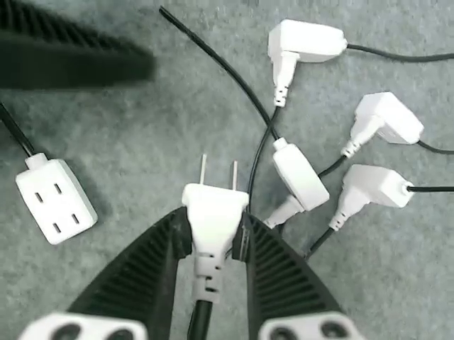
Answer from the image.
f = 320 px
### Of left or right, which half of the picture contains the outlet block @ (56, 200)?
Left

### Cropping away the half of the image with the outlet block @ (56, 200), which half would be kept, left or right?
Right

